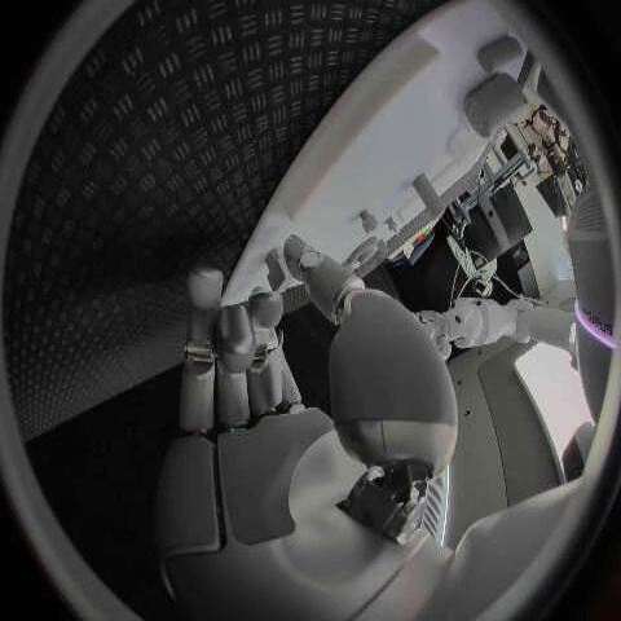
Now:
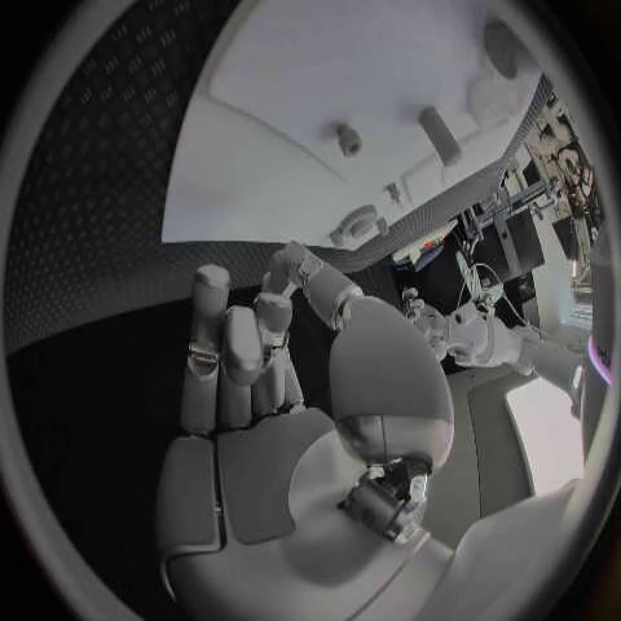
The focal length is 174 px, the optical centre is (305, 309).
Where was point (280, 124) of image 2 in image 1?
[327, 225]
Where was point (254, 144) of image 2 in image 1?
[302, 232]
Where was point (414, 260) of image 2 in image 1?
[408, 255]
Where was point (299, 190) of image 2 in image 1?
[324, 248]
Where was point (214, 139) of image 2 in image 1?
[277, 236]
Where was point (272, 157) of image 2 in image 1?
[311, 235]
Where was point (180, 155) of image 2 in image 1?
[251, 251]
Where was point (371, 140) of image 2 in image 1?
[380, 208]
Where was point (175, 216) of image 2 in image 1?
[235, 289]
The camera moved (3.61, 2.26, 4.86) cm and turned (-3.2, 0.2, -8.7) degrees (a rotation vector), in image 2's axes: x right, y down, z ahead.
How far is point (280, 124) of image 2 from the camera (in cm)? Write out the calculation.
Same point in image 1: (327, 225)
Lens distortion: too large to triangulate
Depth ~ 6.8 cm
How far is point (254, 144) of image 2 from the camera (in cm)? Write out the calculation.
Same point in image 1: (302, 232)
Lens distortion: too large to triangulate
Depth ~ 8.4 cm
